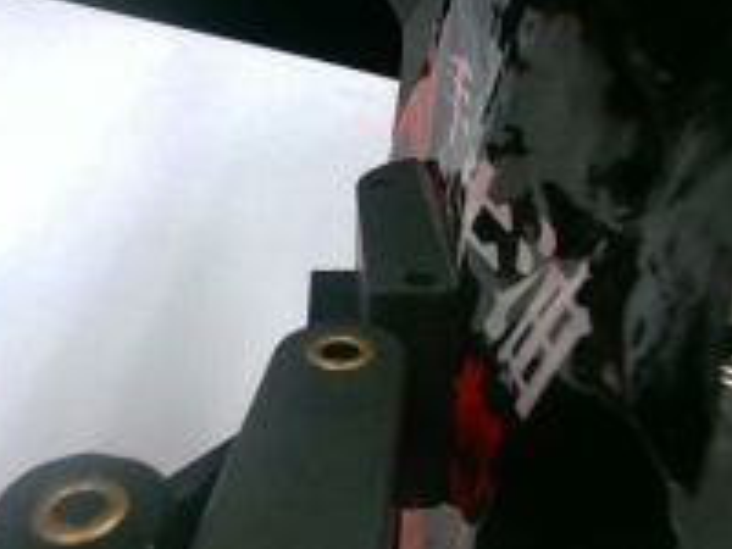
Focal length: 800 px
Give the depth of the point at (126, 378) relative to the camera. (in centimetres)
25.9 cm
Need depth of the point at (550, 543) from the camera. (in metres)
0.070 m
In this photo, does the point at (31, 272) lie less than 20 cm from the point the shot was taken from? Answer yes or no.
no
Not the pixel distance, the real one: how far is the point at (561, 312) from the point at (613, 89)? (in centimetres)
1.9 cm
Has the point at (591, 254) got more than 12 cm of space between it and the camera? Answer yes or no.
no
